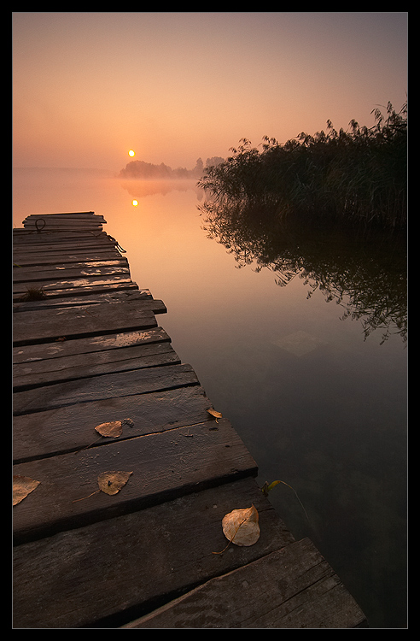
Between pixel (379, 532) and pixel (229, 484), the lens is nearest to pixel (229, 484).
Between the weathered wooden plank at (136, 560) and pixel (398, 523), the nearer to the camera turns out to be the weathered wooden plank at (136, 560).
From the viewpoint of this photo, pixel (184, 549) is 802 millimeters away.
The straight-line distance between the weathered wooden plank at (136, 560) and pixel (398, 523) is 775 millimeters.
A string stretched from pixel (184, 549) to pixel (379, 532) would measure 623 millimeters.
